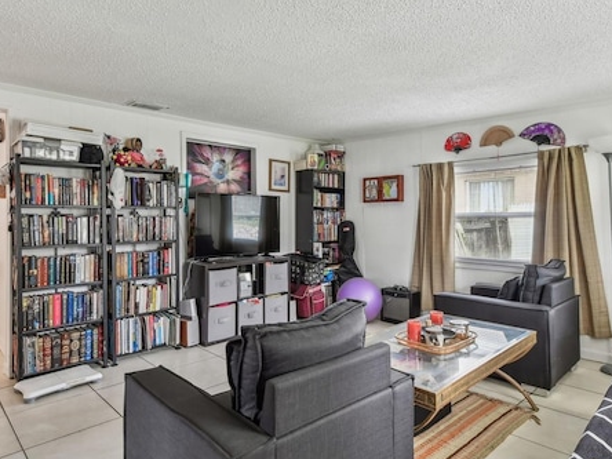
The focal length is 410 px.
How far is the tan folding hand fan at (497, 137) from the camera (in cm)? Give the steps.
Endpoints: (481, 135), (515, 135)
Physical size ≈ 34.9 cm
Apparent size = 515 − 481 = 34 px
Distance from the camera = focal length × physical size / apparent size = 410 × 34.9 / 34 = 420.9 cm
